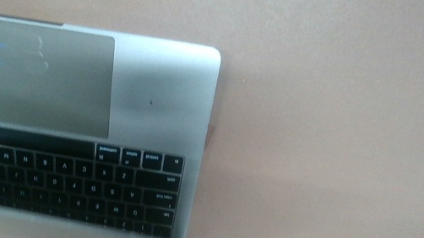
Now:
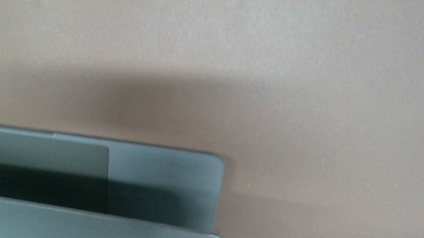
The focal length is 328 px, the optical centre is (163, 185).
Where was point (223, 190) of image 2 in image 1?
[220, 86]
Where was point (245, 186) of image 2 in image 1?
[240, 82]
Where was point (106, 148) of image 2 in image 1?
[112, 39]
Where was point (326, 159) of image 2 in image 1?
[317, 56]
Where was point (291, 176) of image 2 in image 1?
[284, 73]
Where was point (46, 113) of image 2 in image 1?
[55, 4]
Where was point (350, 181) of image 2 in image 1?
[337, 79]
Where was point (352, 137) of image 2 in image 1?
[342, 33]
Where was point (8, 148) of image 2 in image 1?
[19, 39]
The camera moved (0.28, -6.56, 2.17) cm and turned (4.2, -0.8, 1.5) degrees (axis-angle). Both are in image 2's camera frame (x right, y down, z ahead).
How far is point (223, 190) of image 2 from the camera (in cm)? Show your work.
In image 1: (220, 86)
Lens distortion: small
Without the rotation = (220, 86) rotated by (-4.2, 0.8, -1.5) degrees = (221, 110)
Shift in y = 110 - 190 = -80 px
Pixels from centre = 110 - 185 = -75 px
Depth = (focal length · move down - pixels from centre · move ahead) / shift = (328 · (-6.56) - (-75) · 2.17) / (-80) = (-2151.68 - (-162.75)) / (-80) = -1988.93 / (-80) = 24.9 cm
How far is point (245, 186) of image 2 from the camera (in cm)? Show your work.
In image 1: (240, 82)
Lens distortion: small
Without the rotation = (240, 82) rotated by (-4.2, 0.8, -1.5) degrees = (241, 106)
Shift in y = 106 - 186 = -80 px
Pixels from centre = 106 - 185 = -79 px
Depth = (focal length · move down - pixels from centre · move ahead) / shift = (328 · (-6.56) - (-79) · 2.17) / (-80) = (-2151.68 - (-171.43)) / (-80) = -1980.25 / (-80) = 24.8 cm
